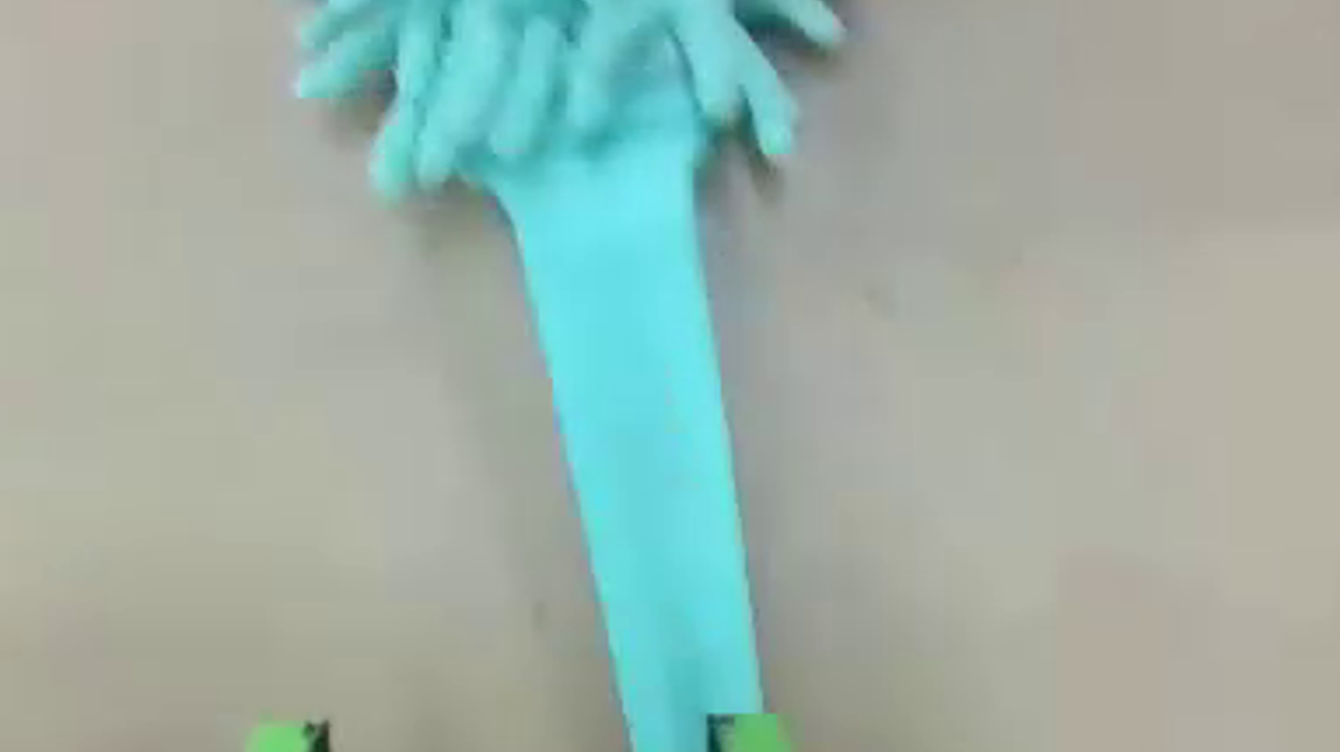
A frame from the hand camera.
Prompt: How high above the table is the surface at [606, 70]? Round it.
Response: It's 2cm up.

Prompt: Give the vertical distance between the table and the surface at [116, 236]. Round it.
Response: Its height is 0cm.

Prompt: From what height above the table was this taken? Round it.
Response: The camera is at 24cm.

